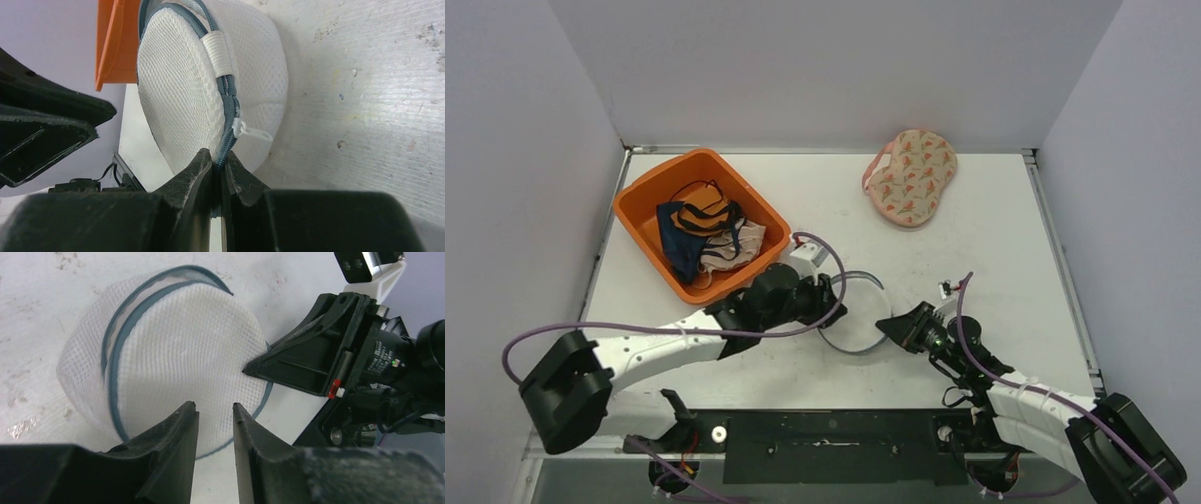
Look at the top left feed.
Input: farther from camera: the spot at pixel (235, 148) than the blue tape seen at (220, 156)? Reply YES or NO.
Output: YES
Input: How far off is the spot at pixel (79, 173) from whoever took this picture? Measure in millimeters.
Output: Its depth is about 718 millimeters.
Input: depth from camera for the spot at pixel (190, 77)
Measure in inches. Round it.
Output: Its depth is about 6 inches.
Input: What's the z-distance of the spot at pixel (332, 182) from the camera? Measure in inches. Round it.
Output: Around 6 inches.
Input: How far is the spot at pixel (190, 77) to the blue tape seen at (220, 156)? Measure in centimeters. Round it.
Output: Around 5 centimeters.
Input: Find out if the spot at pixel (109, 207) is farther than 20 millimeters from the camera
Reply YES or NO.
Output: YES
